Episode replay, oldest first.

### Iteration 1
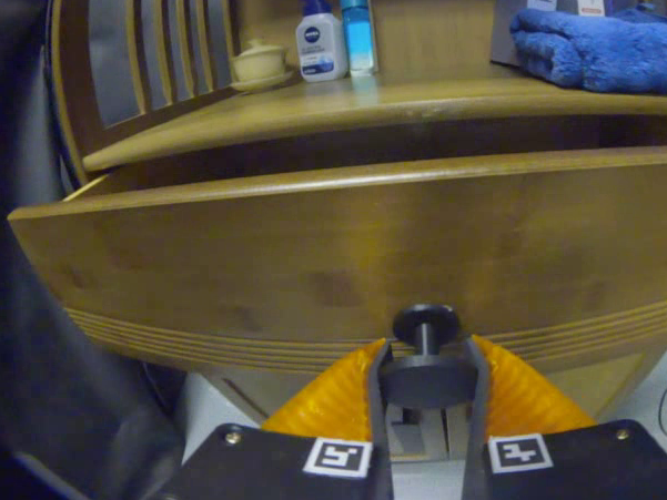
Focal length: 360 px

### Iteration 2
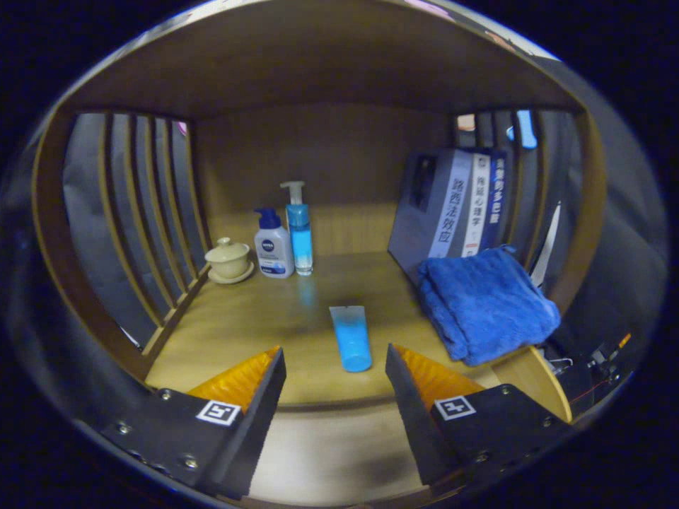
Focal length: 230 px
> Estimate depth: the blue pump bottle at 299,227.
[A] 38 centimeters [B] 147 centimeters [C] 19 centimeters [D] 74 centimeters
A
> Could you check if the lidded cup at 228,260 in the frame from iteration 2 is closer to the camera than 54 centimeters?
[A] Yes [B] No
A
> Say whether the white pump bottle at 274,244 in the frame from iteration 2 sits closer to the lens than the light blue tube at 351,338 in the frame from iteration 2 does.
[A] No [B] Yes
A
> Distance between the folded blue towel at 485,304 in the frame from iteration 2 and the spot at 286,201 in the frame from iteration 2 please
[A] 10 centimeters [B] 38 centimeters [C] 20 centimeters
B
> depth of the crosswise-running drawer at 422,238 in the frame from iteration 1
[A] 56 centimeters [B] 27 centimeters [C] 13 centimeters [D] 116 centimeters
C
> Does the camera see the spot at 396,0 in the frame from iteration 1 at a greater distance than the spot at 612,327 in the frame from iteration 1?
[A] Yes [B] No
A
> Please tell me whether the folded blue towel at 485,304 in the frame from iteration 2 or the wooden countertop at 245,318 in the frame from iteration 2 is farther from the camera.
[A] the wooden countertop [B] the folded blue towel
A
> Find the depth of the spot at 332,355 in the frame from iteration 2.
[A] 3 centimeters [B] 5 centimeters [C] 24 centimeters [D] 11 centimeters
C
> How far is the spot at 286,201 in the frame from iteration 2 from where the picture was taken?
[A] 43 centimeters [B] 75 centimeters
A
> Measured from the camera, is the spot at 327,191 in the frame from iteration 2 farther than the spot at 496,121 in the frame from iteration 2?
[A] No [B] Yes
B
